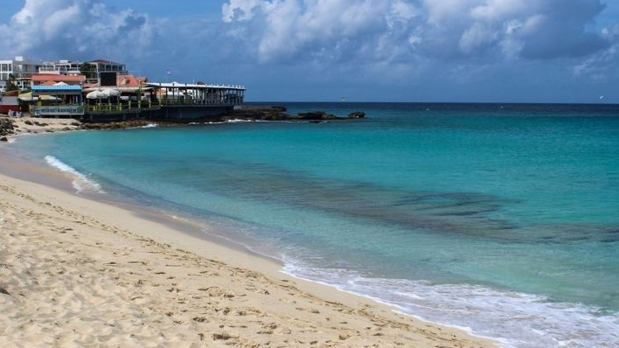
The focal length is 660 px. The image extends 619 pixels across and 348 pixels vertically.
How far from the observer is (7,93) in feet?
248

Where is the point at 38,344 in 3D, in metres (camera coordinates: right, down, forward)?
(-2.33, 1.46, 5.68)

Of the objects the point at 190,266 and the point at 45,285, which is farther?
the point at 190,266

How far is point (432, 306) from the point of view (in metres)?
9.18

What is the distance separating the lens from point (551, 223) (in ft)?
53.5

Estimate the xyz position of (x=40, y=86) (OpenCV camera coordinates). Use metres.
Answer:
(-28.12, -9.19, 69.42)

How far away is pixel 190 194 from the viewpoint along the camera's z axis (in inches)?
826

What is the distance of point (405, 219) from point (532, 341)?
28.5 ft

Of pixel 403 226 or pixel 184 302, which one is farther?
pixel 403 226

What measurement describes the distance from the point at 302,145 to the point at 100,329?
129 ft

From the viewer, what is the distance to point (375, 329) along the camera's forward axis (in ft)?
24.5

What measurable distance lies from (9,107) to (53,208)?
5542 cm

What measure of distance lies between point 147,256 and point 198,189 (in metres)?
12.2

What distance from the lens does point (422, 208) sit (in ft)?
60.4

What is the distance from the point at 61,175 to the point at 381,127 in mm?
57096

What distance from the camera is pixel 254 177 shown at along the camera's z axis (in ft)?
84.6

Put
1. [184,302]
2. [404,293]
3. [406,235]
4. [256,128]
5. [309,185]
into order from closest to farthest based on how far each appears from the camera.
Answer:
[184,302], [404,293], [406,235], [309,185], [256,128]

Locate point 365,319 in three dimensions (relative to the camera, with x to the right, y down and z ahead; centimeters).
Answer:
(68, 174, 793)

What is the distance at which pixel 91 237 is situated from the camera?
11.3 meters

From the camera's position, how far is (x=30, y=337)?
5841 mm

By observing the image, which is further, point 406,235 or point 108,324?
point 406,235

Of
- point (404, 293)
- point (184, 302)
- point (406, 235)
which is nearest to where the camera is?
point (184, 302)

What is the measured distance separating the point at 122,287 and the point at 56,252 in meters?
1.94
